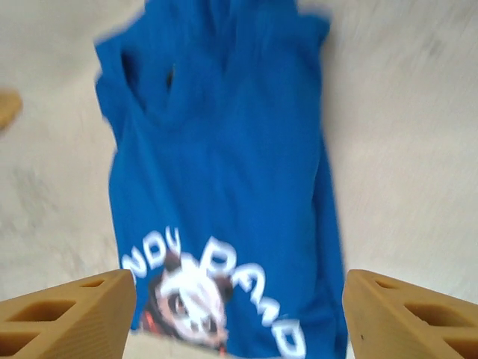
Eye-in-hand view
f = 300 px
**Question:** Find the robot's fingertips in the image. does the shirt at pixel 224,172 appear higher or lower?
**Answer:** In the image, the shirt at pixel 224,172 appears higher than the robot's fingertips.

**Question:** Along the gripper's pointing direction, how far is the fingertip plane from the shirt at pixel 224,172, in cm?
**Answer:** Something like 13.0 cm.

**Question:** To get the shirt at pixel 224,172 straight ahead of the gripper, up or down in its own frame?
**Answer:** It's down.

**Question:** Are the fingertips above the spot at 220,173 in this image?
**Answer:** No.

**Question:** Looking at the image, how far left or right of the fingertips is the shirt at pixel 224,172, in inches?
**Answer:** It comes to 0.5 in to the left.

